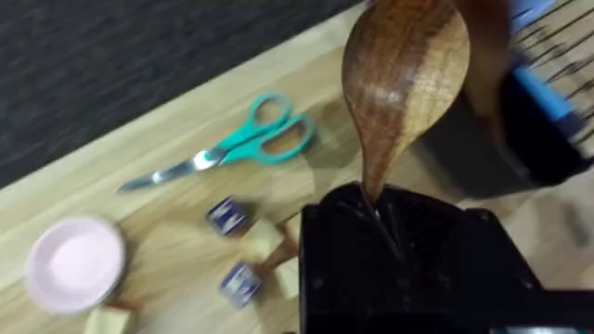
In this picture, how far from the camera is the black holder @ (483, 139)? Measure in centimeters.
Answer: Roughly 27.5 cm
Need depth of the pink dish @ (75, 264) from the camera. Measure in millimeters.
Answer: Roughly 309 mm
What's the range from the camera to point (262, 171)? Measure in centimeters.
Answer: Roughly 36.6 cm
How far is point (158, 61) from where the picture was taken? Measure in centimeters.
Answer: Roughly 123.6 cm
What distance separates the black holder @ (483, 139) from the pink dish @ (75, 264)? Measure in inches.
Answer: Roughly 14.7 in
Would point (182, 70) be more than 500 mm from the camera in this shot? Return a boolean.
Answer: True
